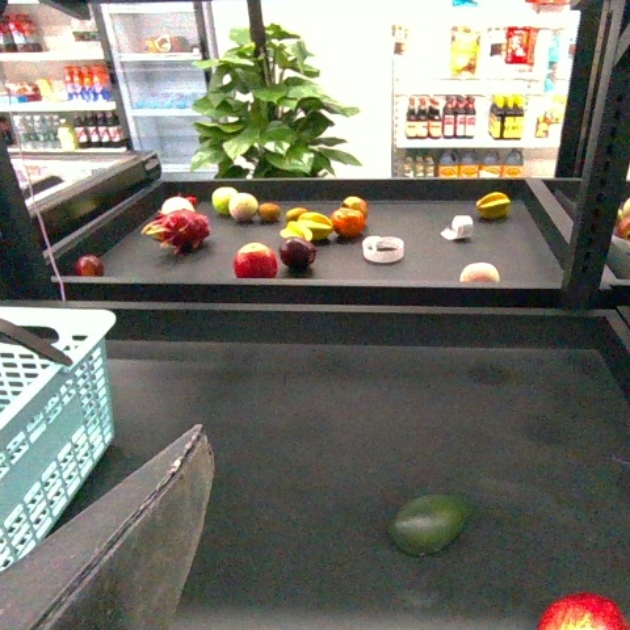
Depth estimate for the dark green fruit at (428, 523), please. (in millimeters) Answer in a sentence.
The distance from the camera to the dark green fruit at (428, 523) is 552 millimeters.
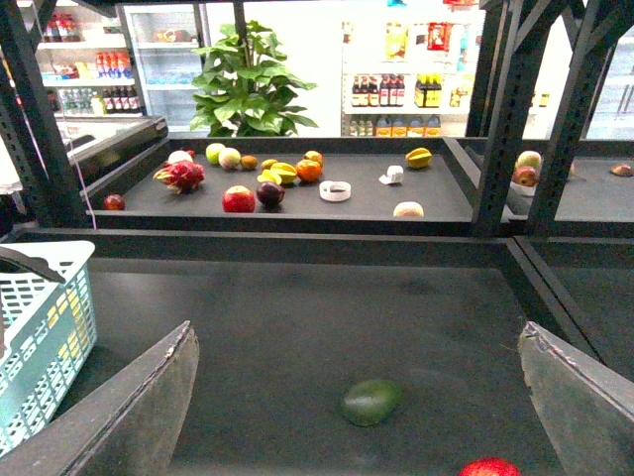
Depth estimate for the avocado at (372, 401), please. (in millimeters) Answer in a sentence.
The distance from the camera to the avocado at (372, 401) is 546 millimeters.
